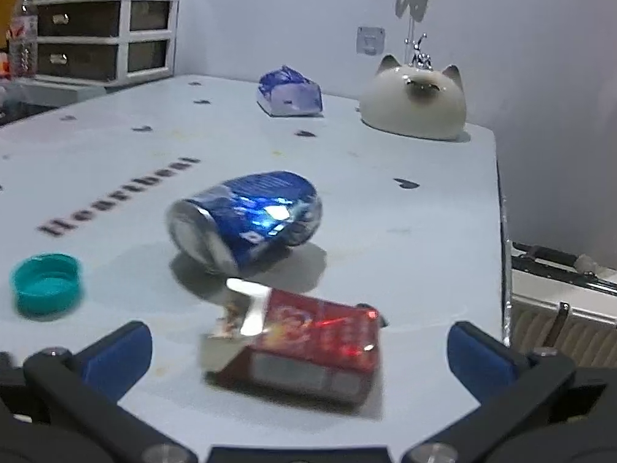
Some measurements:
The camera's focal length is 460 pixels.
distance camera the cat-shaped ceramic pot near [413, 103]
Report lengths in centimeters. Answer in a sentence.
The estimated depth of the cat-shaped ceramic pot near [413, 103] from the camera is 67.4 centimeters.
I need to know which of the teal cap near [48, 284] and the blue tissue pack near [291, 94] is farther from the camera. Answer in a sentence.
For the teal cap near [48, 284] versus the blue tissue pack near [291, 94], the deeper object is the blue tissue pack.
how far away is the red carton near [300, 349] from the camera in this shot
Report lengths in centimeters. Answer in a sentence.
The distance between the lens and the red carton near [300, 349] is 21.6 centimeters.
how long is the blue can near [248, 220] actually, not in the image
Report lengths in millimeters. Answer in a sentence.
The actual length of the blue can near [248, 220] is close to 103 millimeters.
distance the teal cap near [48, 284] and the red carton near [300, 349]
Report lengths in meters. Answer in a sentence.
The teal cap near [48, 284] and the red carton near [300, 349] sit about 0.179 meters from each other.
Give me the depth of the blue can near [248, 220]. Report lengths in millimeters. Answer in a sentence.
The distance from the camera to the blue can near [248, 220] is 288 millimeters.
